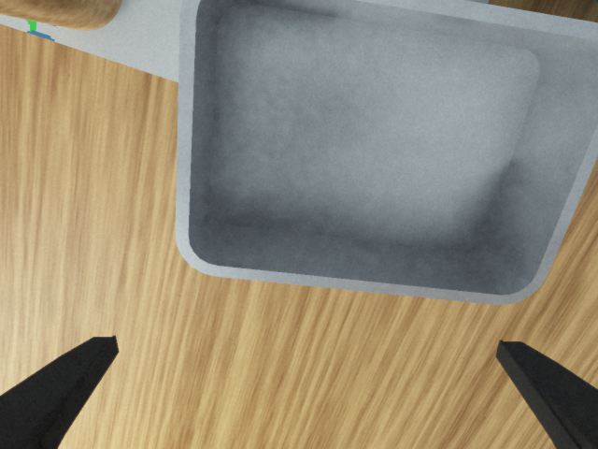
gripper tip distance to the tray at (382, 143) - 9.6 cm
fingertip-to-spot at (36, 194) lateral offset - 11.3 cm to the left
the spot at (107, 17) sideways distance from gripper - 6.9 cm to the left
fingertip-to-spot at (432, 134) distance - 10.6 cm
forward gap from the jaw tips along the gripper's pointing direction to the spot at (107, 17) - 7.9 cm
